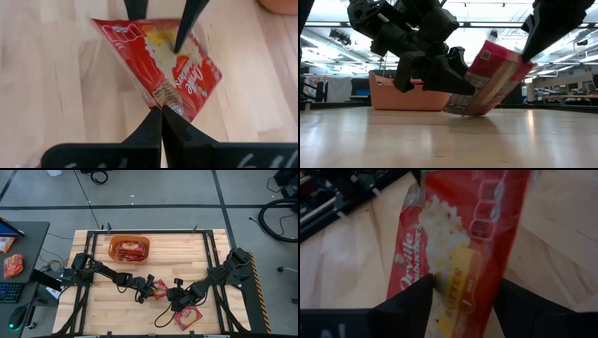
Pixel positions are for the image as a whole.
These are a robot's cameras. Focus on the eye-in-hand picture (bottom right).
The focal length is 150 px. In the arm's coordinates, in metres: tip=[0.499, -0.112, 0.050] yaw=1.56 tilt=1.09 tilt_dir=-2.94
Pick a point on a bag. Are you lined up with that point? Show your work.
Bag: pixel (458, 240)
Spot straight below the gripper: (463, 282)
Gap right in the picture ≈ 0.008 m, after correcting for the viewing angle (in raw pixels, the point is left of the landing spot)
Gap up in the picture ≈ 0.011 m
Picture right, in the arm's axes = (cos(yaw), sin(yaw)) = (cos(1.56), sin(1.56)) = (0.011, 1.000)
Picture up, in the arm's axes = (-sin(yaw), cos(yaw)) = (-1.000, 0.011)
Move = gap right × picture right + gap up × picture up = 0.008 × (0.011, 1.000) + 0.011 × (-1.000, 0.011) = (-0.011, 0.008) m
Goal = tip + move = (0.499, -0.112) + (-0.011, 0.008) = (0.488, -0.104) m
Length of the move = √((-0.011)² + 0.008²) = 0.014 m
Lined up (within 0.02 m)? 0.014 < 0.02, so yes
